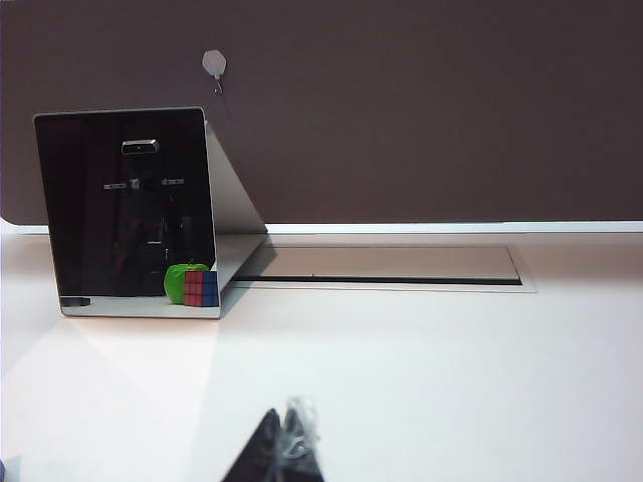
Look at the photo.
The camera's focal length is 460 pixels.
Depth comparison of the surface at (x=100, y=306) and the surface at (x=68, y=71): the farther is the surface at (x=68, y=71).
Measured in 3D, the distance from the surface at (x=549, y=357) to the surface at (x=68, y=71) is 26.5 inches.
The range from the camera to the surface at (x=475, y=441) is 13.9 inches.
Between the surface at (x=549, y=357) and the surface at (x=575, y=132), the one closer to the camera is the surface at (x=549, y=357).
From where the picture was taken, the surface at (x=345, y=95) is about 23.1 inches away.
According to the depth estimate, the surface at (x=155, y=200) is 19.7 inches from the camera.
